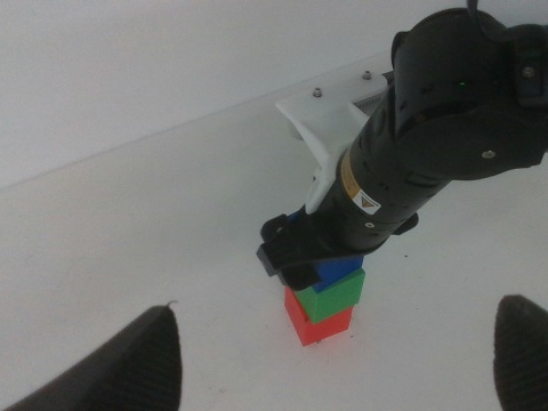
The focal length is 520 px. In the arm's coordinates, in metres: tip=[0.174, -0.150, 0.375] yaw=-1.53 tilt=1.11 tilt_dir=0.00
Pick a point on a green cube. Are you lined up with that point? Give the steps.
Green cube: at (324, 303)
Spot straight below the gripper: below the picture
Error right in the picture ~ 0.018 m
Error up in the picture ~ 0.180 m
Picture right, in the arm's axes = (cos(yaw), sin(yaw)) = (cos(-1.53), sin(-1.53)) = (0.041, -0.999)
Picture up, in the arm's axes = (-sin(yaw), cos(yaw)) = (0.999, 0.041)
Move = error right * picture right + error up * picture up = 0.018 * (0.041, -0.999) + 0.180 * (0.999, 0.041) = (0.181, -0.011) m
Goal = tip + move = (0.174, -0.150) + (0.181, -0.011) = (0.355, -0.161) m
Distance to move = sqrt(0.181**2 + (-0.011)**2) = 0.181 m
Lined up (within 0.02 m)? 0.181 >= 0.02, so no
